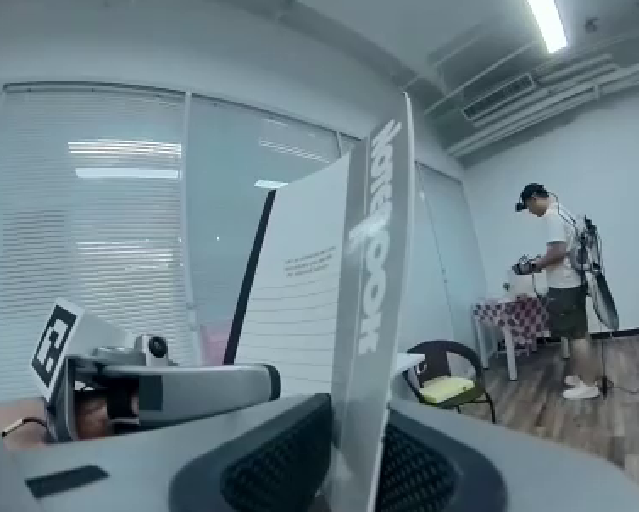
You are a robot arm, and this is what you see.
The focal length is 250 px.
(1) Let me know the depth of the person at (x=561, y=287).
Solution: Around 1.4 metres.
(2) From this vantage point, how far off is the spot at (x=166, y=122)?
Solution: Around 1.2 metres.
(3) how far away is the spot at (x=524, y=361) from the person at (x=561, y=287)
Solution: Around 1.2 metres.
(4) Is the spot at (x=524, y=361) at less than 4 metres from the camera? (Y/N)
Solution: Y.
